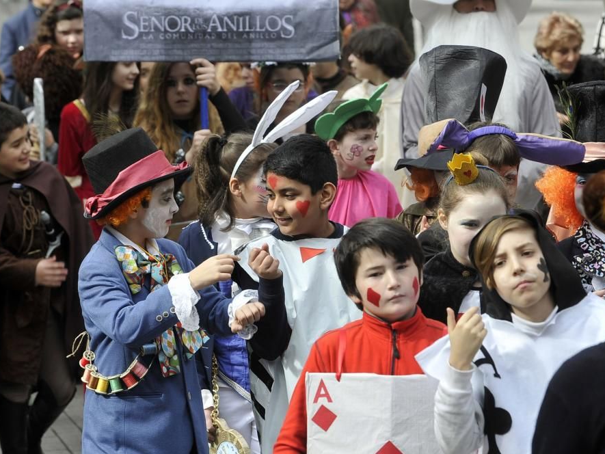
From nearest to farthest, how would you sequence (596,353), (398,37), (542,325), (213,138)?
(596,353), (542,325), (213,138), (398,37)

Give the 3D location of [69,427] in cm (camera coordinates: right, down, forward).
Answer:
(-154, 132, 1430)

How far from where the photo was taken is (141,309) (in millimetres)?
7683

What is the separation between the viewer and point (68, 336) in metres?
12.5

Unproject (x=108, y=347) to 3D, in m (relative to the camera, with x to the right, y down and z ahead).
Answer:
(-0.74, 0.46, 8.24)

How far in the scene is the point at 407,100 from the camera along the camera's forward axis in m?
12.4

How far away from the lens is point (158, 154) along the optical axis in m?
8.60

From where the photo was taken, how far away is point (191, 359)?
8609 mm

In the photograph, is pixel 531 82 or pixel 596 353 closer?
pixel 596 353

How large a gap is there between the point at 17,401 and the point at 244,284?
3.73 m

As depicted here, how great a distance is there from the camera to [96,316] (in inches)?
313

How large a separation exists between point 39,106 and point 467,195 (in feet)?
25.4

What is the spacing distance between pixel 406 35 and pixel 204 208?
419 inches

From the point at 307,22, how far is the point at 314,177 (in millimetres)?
3597

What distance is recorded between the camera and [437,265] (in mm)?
7579

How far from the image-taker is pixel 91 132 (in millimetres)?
14396

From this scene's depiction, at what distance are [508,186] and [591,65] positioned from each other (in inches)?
365

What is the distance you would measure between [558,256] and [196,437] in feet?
8.61

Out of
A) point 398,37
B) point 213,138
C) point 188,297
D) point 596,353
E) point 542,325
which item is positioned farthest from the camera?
point 398,37

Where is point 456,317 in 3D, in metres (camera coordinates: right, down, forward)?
(0.52, 0.31, 7.38)

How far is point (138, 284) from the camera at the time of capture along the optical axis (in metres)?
8.28

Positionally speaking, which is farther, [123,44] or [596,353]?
[123,44]

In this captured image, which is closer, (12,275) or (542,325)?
(542,325)
